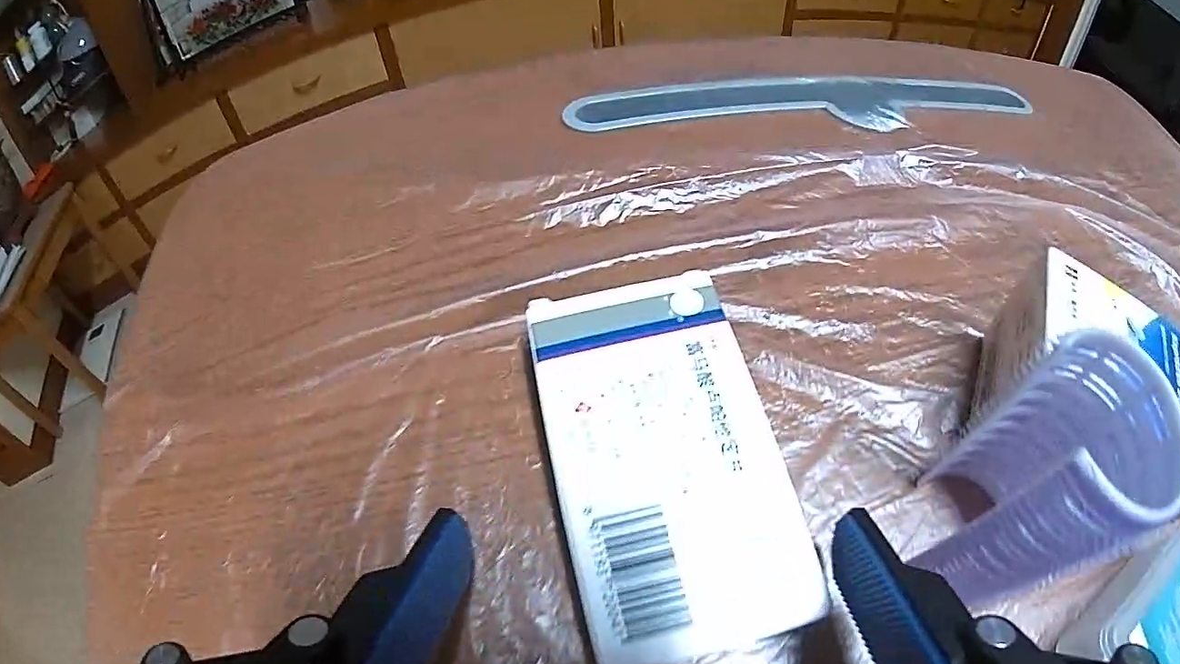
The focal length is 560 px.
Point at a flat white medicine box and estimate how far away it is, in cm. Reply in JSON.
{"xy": [668, 472], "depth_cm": 12.2}
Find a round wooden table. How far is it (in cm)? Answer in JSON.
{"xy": [335, 295], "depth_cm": 16.8}
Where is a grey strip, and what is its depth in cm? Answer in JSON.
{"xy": [791, 100], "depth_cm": 22.7}
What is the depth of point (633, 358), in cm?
13.7
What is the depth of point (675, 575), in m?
0.11
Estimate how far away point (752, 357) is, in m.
0.15
